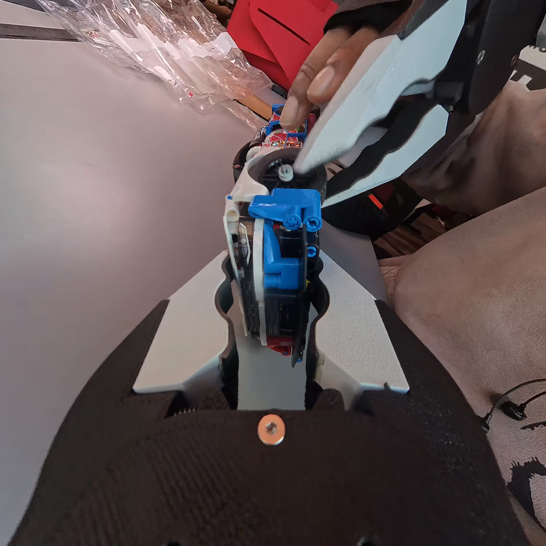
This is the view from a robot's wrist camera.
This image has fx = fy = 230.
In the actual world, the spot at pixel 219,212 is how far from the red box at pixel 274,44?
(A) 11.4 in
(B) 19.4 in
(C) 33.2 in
(C) 33.2 in
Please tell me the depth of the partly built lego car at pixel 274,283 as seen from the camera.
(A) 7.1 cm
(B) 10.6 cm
(B) 10.6 cm
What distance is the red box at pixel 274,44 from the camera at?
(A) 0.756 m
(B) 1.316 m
(A) 0.756 m
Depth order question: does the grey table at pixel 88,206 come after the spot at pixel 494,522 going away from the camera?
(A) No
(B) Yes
(B) Yes
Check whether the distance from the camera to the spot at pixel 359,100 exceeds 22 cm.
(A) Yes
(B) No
(B) No
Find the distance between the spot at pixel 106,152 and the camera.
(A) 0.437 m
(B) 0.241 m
(B) 0.241 m
